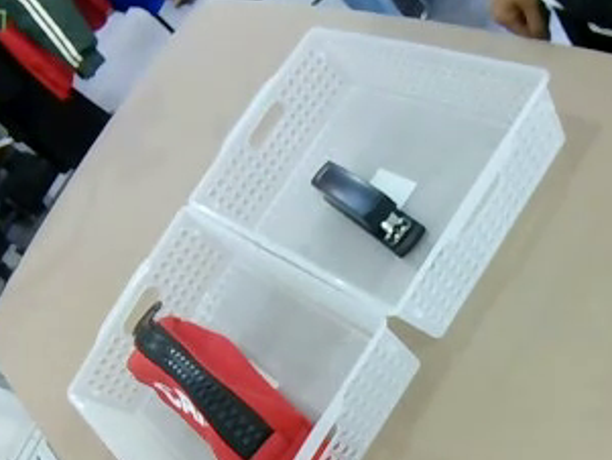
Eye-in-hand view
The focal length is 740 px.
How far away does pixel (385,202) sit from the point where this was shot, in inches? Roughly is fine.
24 in
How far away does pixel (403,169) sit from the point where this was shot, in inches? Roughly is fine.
26 in
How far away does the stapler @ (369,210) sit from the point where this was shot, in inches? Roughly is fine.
24 in
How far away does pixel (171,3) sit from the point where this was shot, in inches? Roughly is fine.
136 in
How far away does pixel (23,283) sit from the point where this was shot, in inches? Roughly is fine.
39 in
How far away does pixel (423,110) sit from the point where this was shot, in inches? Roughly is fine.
26 in
